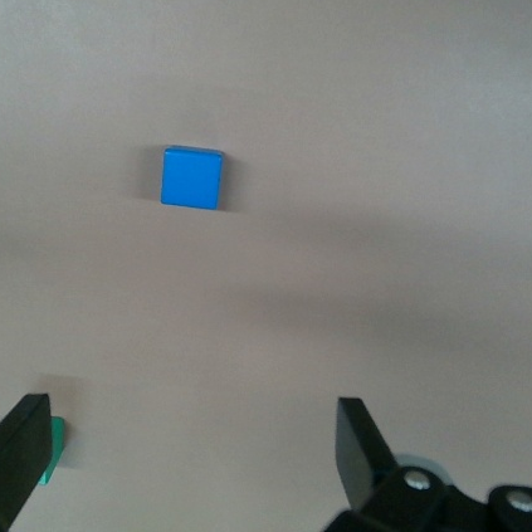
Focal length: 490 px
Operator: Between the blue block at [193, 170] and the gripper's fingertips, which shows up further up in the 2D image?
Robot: In the 2D image, the blue block at [193, 170] appears further up.
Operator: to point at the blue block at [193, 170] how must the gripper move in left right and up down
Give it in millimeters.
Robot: 20 mm left and 83 mm up, then it's aligned.
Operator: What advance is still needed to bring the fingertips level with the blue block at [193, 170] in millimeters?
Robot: That'd be 276 mm.
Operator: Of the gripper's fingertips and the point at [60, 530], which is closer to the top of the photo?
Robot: The gripper's fingertips are nearer the top of the photo than the point at [60, 530].
